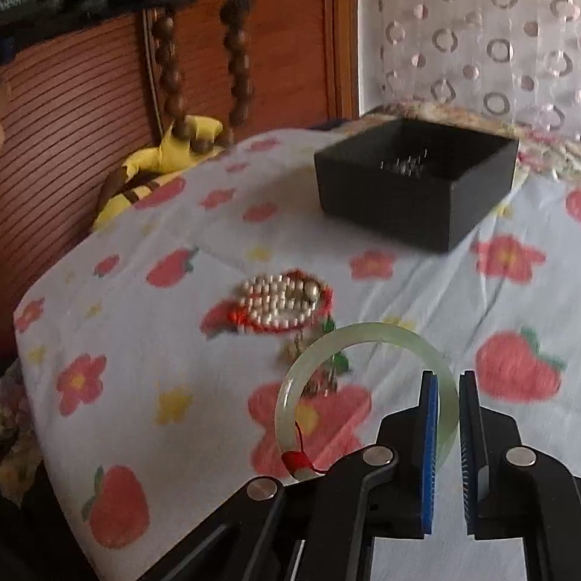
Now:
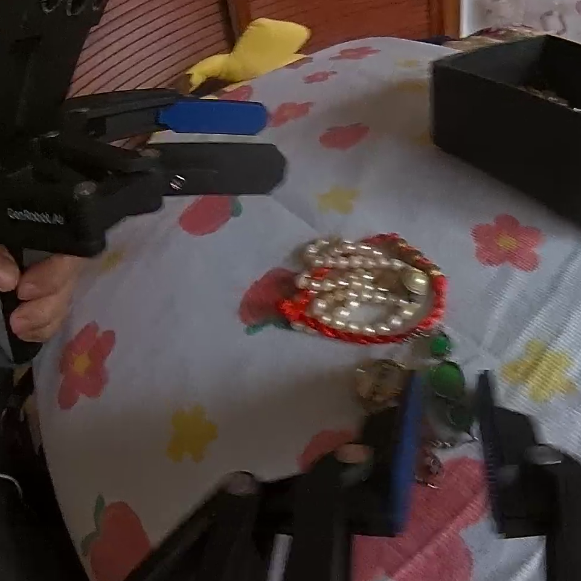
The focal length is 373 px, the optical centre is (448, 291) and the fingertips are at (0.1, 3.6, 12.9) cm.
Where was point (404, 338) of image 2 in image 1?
[307, 325]
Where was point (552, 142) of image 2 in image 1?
[392, 195]
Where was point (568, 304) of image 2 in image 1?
[414, 293]
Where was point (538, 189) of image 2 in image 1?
[392, 229]
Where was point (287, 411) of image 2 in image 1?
[239, 377]
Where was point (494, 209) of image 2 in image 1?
[364, 247]
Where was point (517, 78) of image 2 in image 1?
[382, 154]
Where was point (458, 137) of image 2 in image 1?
[337, 204]
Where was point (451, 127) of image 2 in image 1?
[331, 196]
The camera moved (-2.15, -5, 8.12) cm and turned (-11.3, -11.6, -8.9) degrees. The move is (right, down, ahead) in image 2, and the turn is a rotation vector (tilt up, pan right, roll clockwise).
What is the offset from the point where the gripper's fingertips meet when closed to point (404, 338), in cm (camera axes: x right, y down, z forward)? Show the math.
Match in image 1: (307, 325)
Lens distortion: small
Without the rotation = (307, 325) rotated by (11.3, 11.6, 8.9) degrees = (390, 236)
Disparity in y = 236 − 338 = -102 px
Pixels from centre = 236 − 291 = -55 px
Depth = (focal length × move down − pixels from centre × move ahead) / disparity = (373 × (-5) − (-55) × 8.12) / (-102) = (-1865 − (-446.6)) / (-102) = -1418.4 / (-102) = 13.9 cm
Right of the camera = (x − centre x) × depth / focal length = (404 − 448) × 13.9 / 373 = -1.6 cm
Down from the camera = (y − centre y) × depth / focal length = (338 − 291) × 13.9 / 373 = 1.8 cm
Offset = (right, down, depth) − fingertips = (-1.6, 1.8, 13.9) − (0.1, 3.6, 12.9) = (-1.7, -1.8, 1.0) cm
Is that point where the fingertips would close? maybe
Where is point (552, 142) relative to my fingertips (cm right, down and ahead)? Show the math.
Match in image 1: (392, 195)
Lens distortion: too large to triangulate
Depth by eye ≈ 15.6 cm
Right of the camera ≈ 4.7 cm
Down from the camera ≈ -6.8 cm
Offset = (right, down, depth) − fingertips = (4.7, -6.8, 15.6) − (0.1, 3.6, 12.9) = (4.6, -10.4, 2.7) cm
Is that point where the fingertips would close? no
